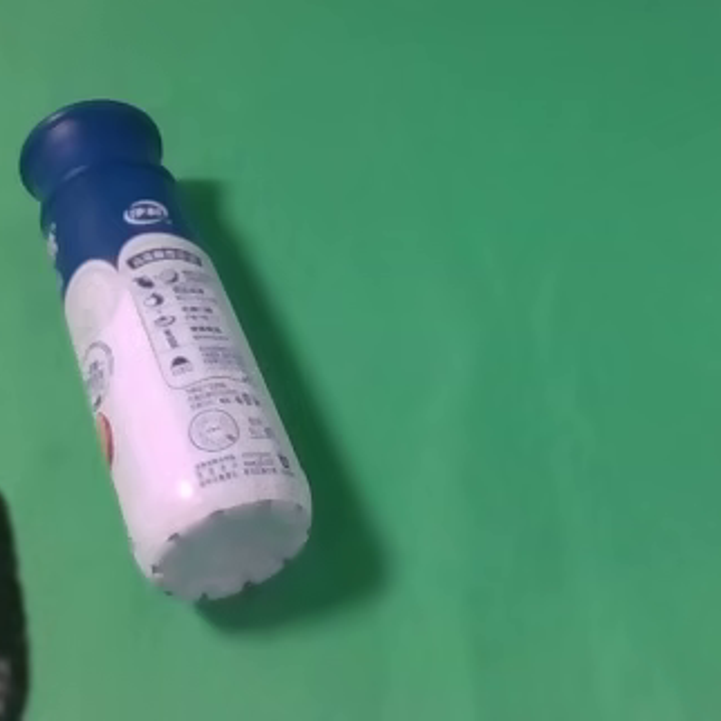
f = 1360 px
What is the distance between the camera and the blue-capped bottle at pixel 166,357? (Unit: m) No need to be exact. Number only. 0.40
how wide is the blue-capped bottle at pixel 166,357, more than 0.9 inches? Yes.
